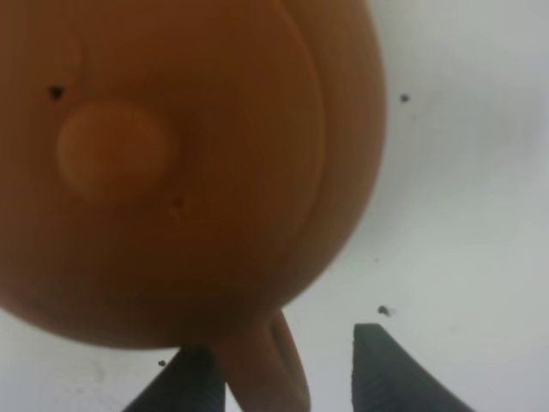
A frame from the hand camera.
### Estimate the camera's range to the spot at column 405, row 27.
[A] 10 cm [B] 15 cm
[B] 15 cm

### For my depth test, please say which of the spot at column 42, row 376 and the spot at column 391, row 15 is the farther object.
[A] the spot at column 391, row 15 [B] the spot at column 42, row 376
[B] the spot at column 42, row 376

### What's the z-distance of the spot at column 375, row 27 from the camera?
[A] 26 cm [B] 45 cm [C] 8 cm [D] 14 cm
[D] 14 cm

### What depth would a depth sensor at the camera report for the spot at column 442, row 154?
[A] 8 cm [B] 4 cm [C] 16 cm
[C] 16 cm

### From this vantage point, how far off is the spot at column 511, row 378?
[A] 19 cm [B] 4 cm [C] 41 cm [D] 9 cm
[A] 19 cm

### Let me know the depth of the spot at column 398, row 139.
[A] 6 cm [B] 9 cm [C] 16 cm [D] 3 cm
[C] 16 cm

